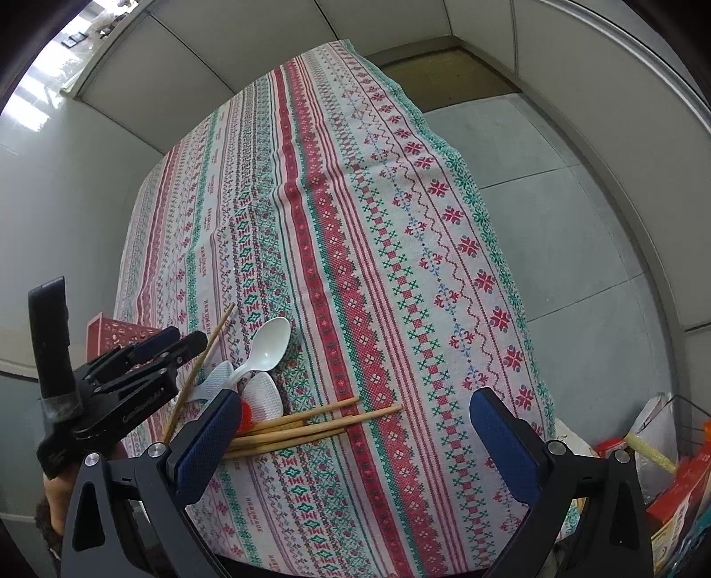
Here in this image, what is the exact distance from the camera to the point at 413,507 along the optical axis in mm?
167

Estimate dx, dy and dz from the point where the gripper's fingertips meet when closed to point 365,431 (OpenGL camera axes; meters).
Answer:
(0.005, -0.052, -0.063)

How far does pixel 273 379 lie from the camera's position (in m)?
0.228

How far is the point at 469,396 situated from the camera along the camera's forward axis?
0.567 ft

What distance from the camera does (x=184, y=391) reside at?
0.845 feet

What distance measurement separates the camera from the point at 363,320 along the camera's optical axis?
209 millimetres

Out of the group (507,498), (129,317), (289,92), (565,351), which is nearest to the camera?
(507,498)

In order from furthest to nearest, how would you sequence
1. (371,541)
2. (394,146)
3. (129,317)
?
(129,317) → (394,146) → (371,541)

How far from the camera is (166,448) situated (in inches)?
2.60

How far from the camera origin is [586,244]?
1.371ft

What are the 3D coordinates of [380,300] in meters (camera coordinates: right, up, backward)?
(0.017, 0.010, -0.207)

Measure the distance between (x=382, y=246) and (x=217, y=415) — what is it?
0.171 meters

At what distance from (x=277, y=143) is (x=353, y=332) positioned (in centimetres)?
27.3

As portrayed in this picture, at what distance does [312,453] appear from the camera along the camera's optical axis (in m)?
0.204

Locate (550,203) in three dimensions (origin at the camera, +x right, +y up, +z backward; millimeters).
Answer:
(426, 241, -460)

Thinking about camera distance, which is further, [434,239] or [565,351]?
[565,351]

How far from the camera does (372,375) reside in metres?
0.199

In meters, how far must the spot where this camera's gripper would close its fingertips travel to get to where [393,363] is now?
0.071

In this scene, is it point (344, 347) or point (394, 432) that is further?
point (344, 347)

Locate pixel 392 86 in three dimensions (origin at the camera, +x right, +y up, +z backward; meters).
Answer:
(0.044, 0.283, -0.252)

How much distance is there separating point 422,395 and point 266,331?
0.135 metres

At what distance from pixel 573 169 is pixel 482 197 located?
0.282 m

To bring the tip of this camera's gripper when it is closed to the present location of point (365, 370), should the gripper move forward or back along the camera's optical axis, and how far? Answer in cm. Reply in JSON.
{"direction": "forward", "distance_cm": 7.3}

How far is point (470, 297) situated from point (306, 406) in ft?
0.500

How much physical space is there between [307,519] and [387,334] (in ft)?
0.603

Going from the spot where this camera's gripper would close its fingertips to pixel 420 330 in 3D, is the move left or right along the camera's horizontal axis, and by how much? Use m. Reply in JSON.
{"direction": "right", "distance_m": 0.044}
